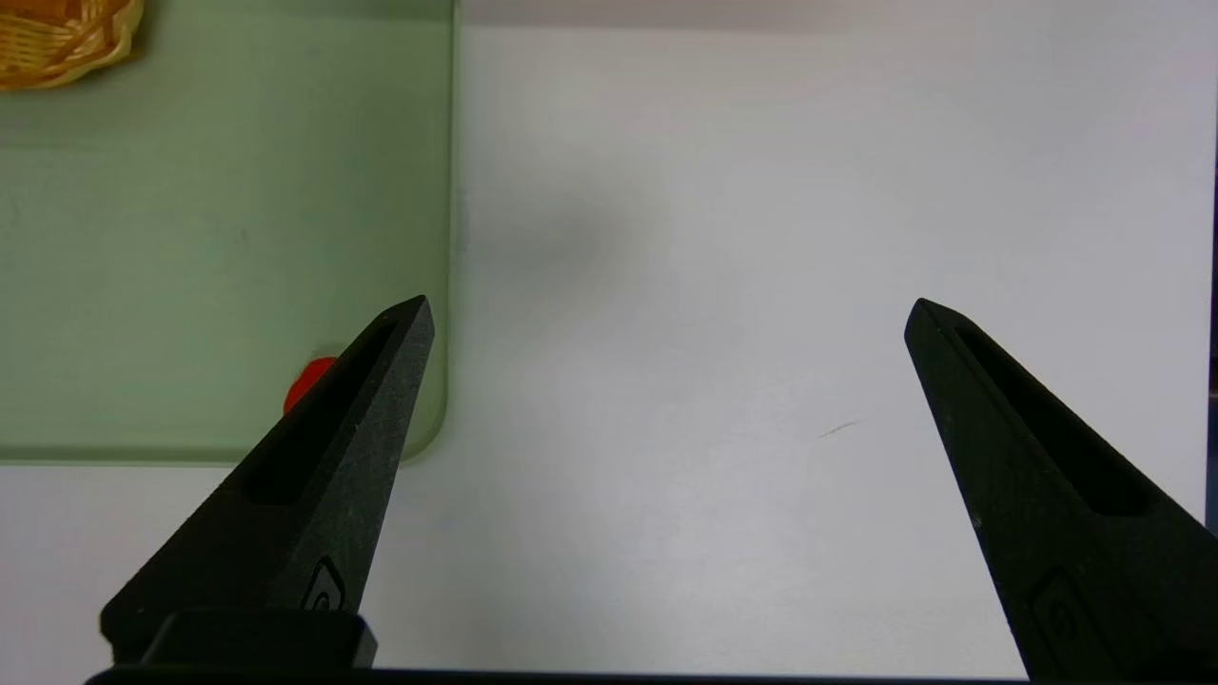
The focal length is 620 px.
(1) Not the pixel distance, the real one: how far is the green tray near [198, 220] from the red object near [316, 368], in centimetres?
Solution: ~10.3 cm.
